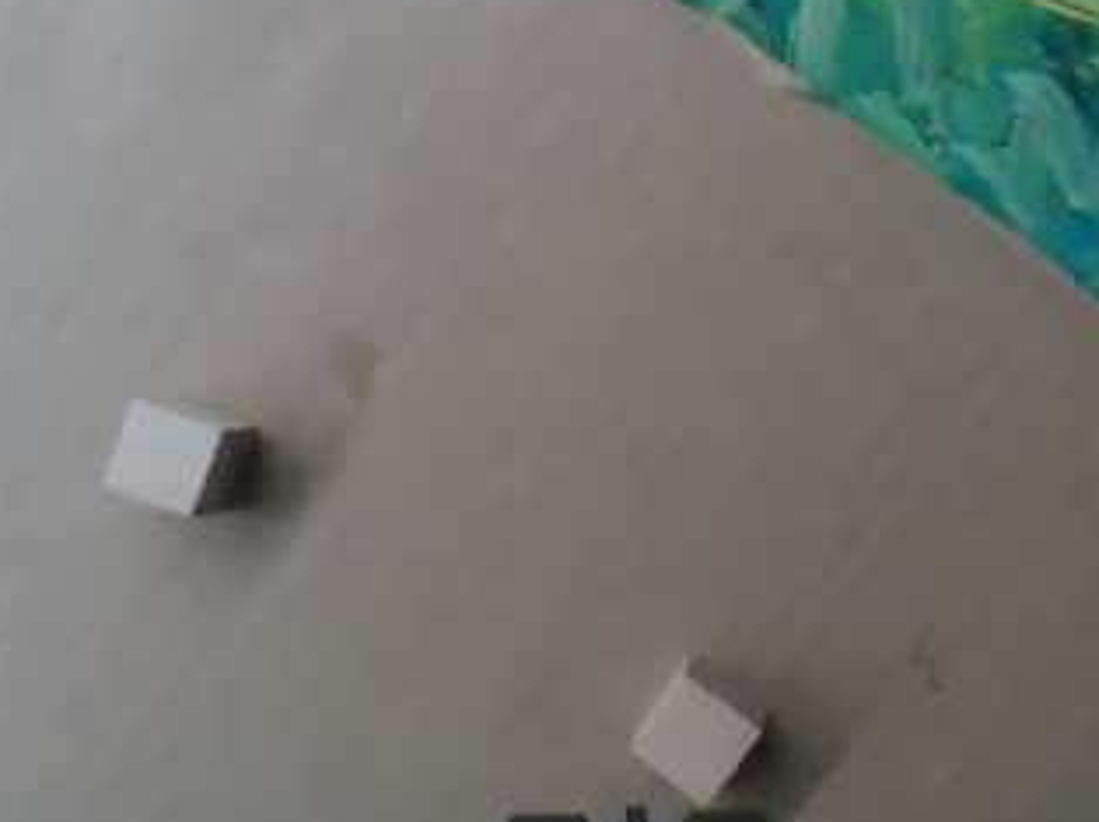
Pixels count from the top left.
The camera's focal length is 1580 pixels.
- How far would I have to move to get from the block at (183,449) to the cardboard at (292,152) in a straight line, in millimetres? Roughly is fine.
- It's about 68 millimeters.
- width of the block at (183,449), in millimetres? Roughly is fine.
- About 26 millimeters.
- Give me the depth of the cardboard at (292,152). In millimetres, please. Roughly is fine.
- Looks like 341 millimeters.
